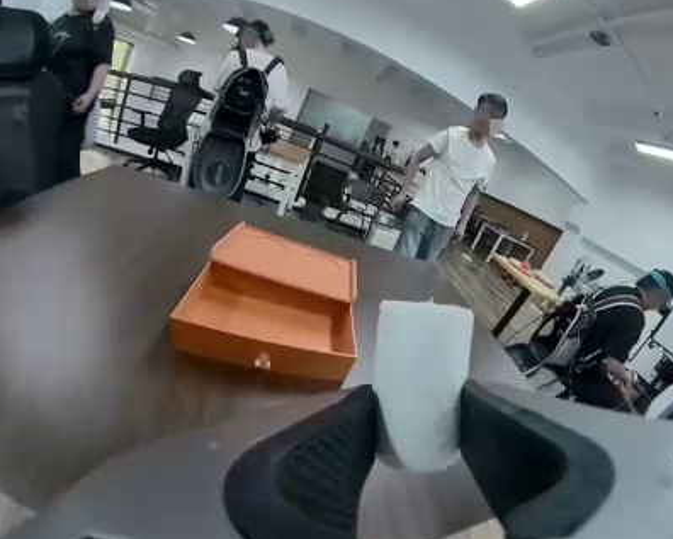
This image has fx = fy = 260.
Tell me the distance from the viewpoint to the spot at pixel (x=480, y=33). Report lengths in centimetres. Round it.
Approx. 235 cm
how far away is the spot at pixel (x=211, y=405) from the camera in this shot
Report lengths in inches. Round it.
Approx. 12 in
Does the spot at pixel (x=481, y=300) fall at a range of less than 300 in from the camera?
Yep
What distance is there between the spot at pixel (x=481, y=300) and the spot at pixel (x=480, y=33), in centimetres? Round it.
Approx. 382 cm
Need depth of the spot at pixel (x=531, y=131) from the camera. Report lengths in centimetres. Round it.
Approx. 294 cm
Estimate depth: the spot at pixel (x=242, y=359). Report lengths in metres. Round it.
Approx. 0.36 m
